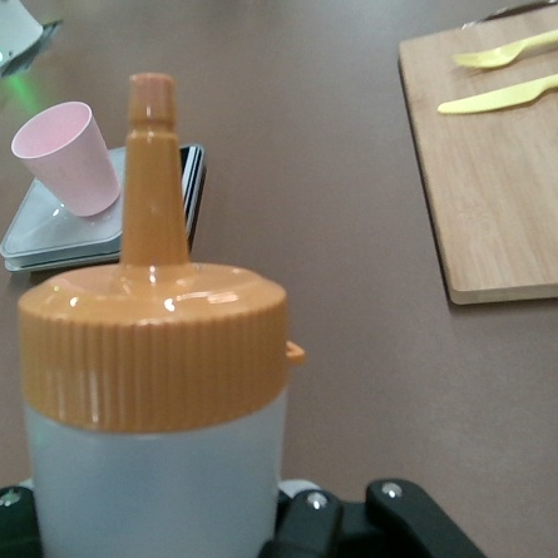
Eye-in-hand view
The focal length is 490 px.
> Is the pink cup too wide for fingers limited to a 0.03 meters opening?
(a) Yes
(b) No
a
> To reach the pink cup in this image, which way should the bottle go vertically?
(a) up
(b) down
a
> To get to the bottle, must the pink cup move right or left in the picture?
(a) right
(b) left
a
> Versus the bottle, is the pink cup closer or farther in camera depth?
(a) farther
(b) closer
a
